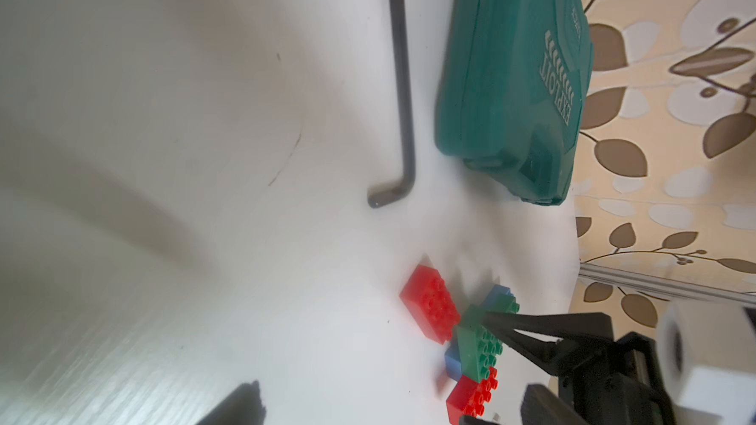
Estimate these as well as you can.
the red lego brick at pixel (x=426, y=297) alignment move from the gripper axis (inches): 1 right, 2 down
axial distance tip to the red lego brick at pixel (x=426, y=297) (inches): 4
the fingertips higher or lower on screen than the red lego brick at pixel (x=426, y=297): lower
